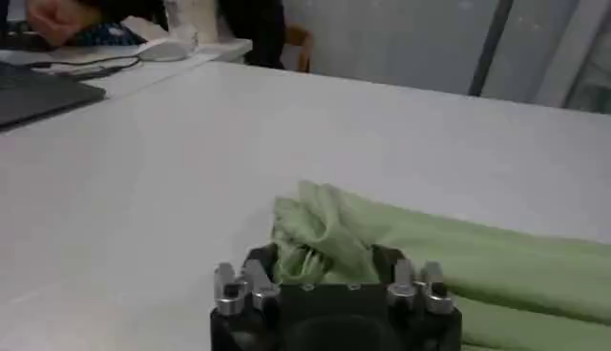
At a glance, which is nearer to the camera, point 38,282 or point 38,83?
point 38,282

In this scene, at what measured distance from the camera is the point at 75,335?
0.172 meters

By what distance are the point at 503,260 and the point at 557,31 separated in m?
1.850

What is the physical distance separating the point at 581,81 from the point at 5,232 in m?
1.789

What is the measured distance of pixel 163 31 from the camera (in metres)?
0.788

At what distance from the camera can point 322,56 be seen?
1847 mm

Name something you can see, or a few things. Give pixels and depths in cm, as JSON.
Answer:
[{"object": "T-shirt", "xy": [477, 258], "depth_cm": 22.3}, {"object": "desk", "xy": [238, 134], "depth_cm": 39.0}]

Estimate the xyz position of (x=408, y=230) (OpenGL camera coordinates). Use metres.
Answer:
(0.079, -0.040, -0.245)

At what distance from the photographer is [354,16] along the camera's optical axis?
1700 mm

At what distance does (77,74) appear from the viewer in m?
0.524

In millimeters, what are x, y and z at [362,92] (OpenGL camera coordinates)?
(97, 151, -548)

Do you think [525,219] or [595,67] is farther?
[595,67]

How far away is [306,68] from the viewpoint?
135.1cm

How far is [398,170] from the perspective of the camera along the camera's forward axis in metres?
0.339

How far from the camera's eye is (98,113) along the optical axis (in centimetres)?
42.1

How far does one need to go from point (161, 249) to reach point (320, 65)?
1.813 meters

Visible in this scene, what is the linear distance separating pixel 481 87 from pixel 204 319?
193.2 cm

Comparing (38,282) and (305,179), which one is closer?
(38,282)
